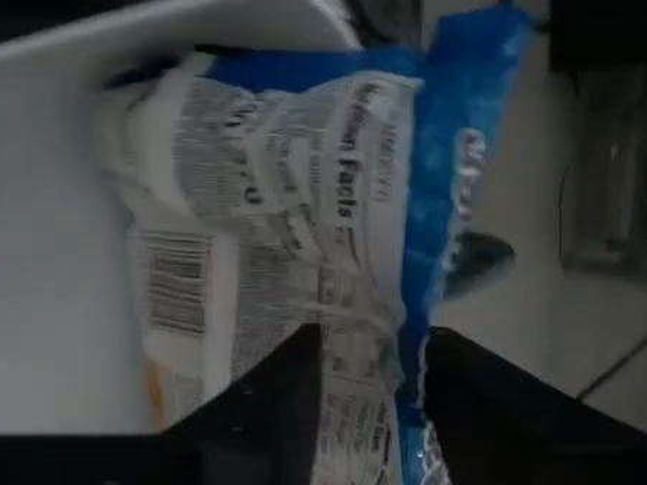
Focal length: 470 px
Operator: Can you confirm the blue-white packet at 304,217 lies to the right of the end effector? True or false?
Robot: False.
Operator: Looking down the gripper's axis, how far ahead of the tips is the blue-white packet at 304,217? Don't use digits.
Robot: Seven millimetres.
